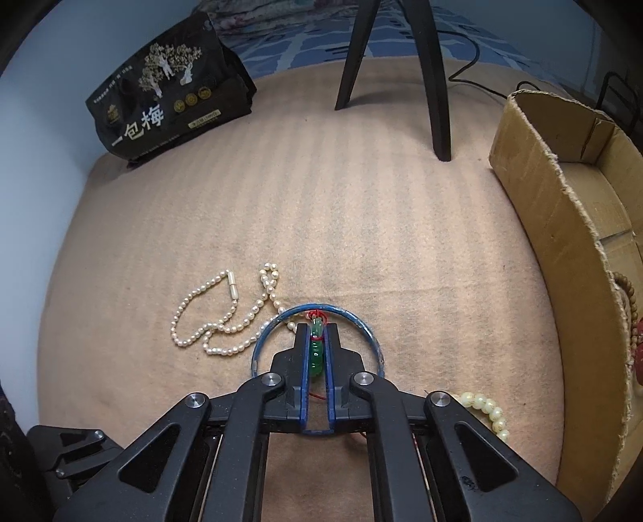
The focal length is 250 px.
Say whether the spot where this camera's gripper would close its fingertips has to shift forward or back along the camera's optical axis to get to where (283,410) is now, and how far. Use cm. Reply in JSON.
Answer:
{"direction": "back", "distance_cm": 5.9}

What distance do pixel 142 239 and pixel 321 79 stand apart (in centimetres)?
27.4

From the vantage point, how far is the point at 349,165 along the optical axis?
6.66 inches

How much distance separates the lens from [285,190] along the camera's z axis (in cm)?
17.4

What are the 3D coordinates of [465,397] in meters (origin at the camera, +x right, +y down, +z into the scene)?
(0.069, 0.061, 0.088)

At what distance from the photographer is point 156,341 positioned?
151mm

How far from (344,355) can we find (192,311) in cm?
11.2

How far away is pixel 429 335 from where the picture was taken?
11.0cm

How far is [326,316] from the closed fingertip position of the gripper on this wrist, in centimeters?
1.1

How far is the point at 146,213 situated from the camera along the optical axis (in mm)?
221

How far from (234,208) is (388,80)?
222 millimetres

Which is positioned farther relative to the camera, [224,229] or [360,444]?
[224,229]

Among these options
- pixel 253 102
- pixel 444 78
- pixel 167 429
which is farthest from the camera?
pixel 253 102

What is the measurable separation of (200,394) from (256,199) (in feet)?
0.473

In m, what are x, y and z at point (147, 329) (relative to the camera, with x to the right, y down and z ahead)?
(-0.133, 0.049, 0.158)

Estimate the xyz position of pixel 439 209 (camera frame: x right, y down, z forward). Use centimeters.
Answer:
(7.6, -3.6, 13.7)

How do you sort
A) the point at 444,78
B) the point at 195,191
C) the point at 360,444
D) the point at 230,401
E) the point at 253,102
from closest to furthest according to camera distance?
the point at 230,401 < the point at 360,444 < the point at 444,78 < the point at 195,191 < the point at 253,102

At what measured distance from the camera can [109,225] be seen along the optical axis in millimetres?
246

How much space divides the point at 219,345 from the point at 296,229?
8.8cm

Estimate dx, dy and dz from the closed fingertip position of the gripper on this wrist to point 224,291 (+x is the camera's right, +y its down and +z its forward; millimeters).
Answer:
(-60, -21, 23)

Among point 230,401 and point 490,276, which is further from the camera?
point 490,276

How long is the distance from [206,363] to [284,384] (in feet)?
0.268

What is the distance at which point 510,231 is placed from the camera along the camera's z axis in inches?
4.62

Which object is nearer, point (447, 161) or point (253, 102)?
point (447, 161)

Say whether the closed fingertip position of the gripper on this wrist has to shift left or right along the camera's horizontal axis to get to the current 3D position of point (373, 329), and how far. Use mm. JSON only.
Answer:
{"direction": "right", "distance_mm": 28}

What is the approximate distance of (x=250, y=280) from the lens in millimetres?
150

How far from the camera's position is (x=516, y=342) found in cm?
9.3
